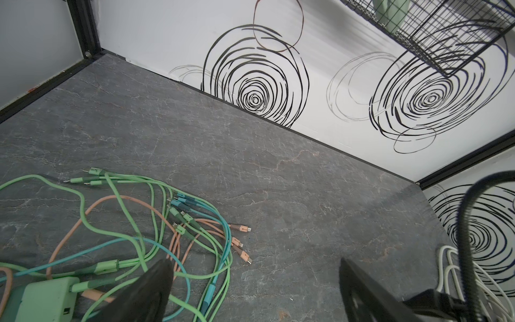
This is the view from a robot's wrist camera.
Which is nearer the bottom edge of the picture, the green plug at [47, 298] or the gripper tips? the green plug at [47, 298]
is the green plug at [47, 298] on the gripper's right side no
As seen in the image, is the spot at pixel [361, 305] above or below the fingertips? below
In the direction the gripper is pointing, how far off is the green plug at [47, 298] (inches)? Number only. 1.7
